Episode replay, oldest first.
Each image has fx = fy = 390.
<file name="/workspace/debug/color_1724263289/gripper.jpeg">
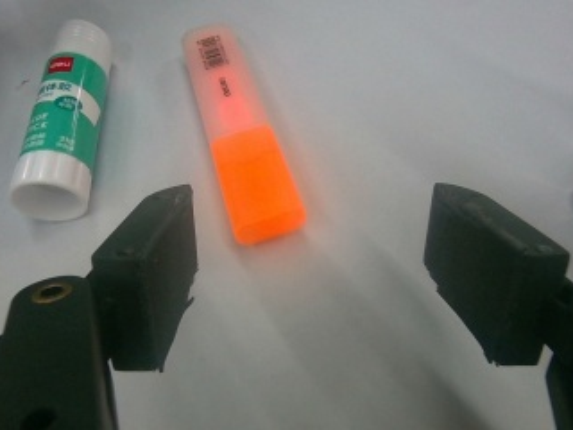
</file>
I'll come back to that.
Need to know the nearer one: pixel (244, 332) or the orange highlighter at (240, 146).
pixel (244, 332)
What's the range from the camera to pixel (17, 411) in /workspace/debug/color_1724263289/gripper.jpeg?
approx. 4.5 cm
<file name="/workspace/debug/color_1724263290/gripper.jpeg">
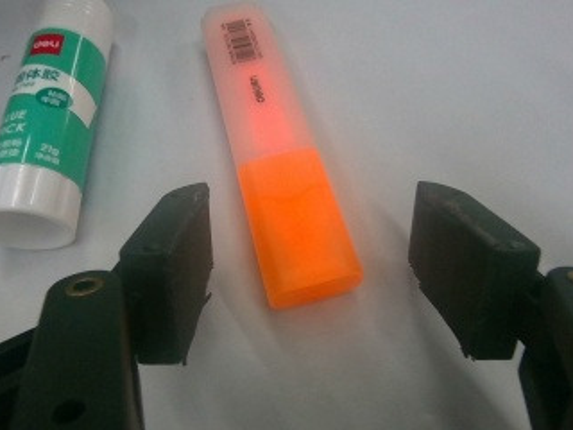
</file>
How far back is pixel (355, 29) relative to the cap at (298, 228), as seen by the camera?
approx. 5.9 cm
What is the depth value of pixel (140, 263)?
approx. 6.6 cm
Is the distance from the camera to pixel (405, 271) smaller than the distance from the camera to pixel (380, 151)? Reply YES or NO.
YES
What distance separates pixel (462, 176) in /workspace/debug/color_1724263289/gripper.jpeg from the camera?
approx. 14.0 cm
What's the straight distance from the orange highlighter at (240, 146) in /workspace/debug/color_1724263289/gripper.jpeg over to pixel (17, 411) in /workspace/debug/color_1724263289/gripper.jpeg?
approx. 10.6 cm
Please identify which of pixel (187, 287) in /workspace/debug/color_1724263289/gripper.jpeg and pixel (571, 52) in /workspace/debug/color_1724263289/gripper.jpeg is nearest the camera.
pixel (187, 287) in /workspace/debug/color_1724263289/gripper.jpeg
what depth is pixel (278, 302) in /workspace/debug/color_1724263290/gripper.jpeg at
approx. 9.5 cm
